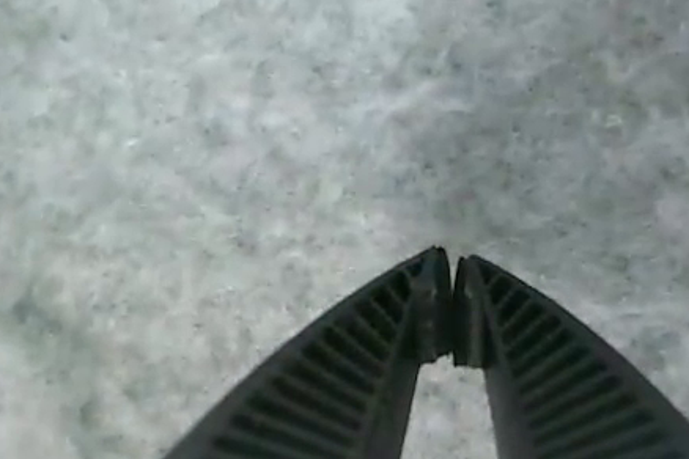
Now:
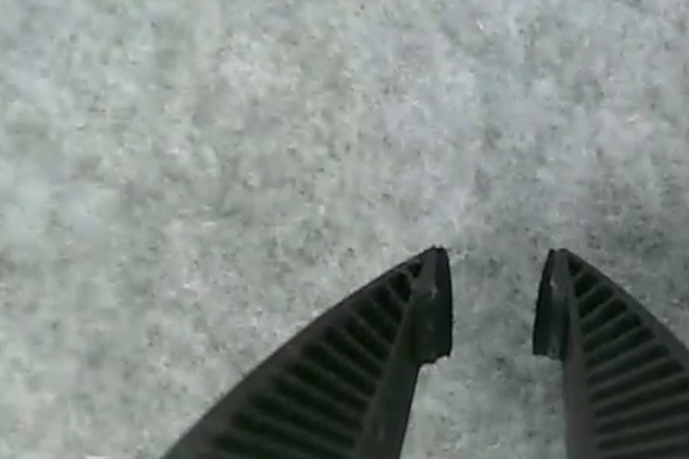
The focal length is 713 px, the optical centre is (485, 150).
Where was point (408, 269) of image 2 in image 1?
on the gripper
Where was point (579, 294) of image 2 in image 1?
on the gripper
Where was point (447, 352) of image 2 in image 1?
on the gripper
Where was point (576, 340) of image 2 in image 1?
on the gripper
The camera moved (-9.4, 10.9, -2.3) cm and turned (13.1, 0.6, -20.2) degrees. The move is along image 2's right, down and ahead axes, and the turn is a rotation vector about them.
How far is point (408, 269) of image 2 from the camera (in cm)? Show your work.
In image 1: it moves with the camera, so can't triangulate
Depth ≈ 11.6 cm
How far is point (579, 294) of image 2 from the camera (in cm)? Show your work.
In image 1: it moves with the camera, so can't triangulate
Depth ≈ 11.6 cm
